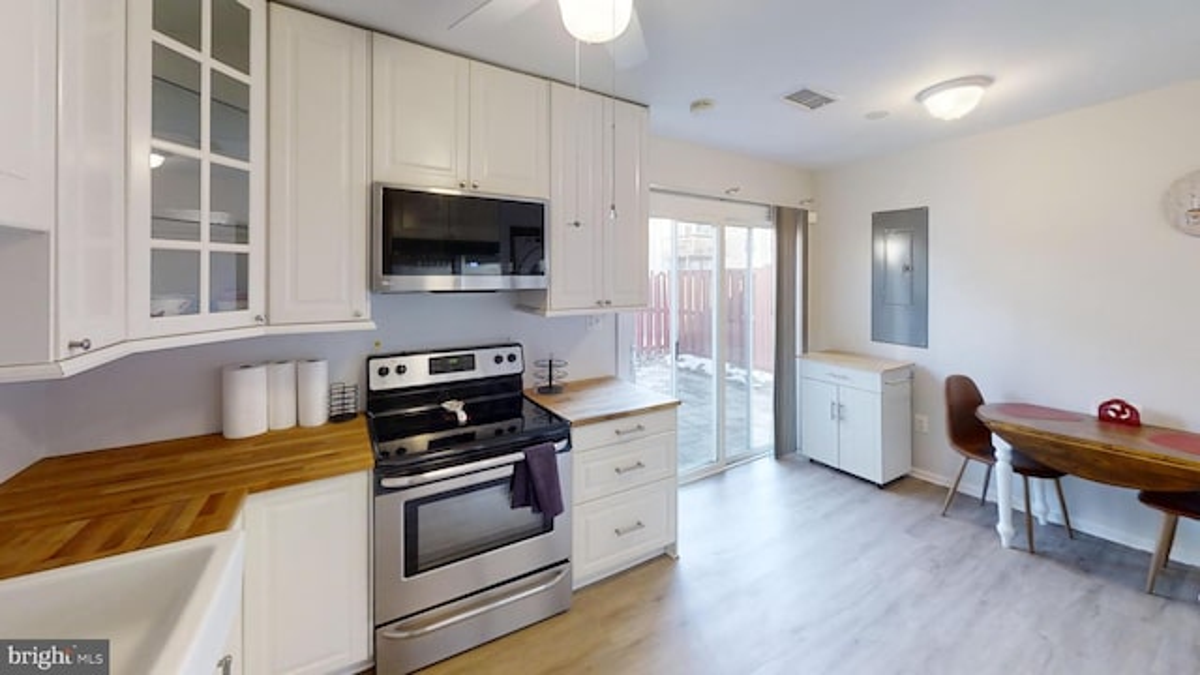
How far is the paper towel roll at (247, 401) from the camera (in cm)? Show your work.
Edges: (243, 365), (244, 438)
Actual span ≈ 29.5 cm
Span in the image = √((244 - 243)² + (438 - 365)²) = 73 px
Focal length ≈ 490 px
Distance = focal length · actual span / span in the image = 490 · 29.5 / 73 = 198.0 cm
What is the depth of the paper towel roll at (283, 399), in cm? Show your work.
Edges: (281, 360), (282, 429)
Actual span ≈ 29.0 cm
Span in the image = √((282 - 281)² + (429 - 360)²) = 69 px
Distance = focal length · actual span / span in the image = 490 · 29.0 / 69 = 205.9 cm
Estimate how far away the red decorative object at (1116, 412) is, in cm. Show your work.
Edges: (1097, 408), (1140, 415)
Actual span ≈ 24.2 cm
Span in the image = √((1140 - 1097)² + (415 - 408)²) = 44 px
Distance = focal length · actual span / span in the image = 490 · 24.2 / 44 = 269.5 cm
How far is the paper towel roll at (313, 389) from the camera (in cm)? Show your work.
Edges: (313, 359), (313, 427)
Actual span ≈ 29.3 cm
Span in the image = 427 - 359 = 68 px
Distance = focal length · actual span / span in the image = 490 · 29.3 / 68 = 211.1 cm
